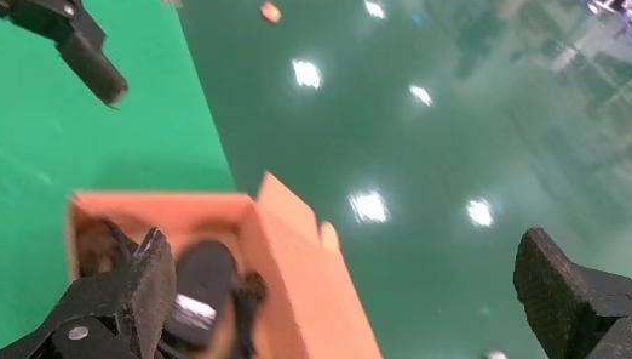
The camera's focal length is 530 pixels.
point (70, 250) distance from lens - 44.8 cm
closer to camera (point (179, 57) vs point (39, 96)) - point (39, 96)
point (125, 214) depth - 48.4 cm
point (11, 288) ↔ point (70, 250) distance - 5.4 cm
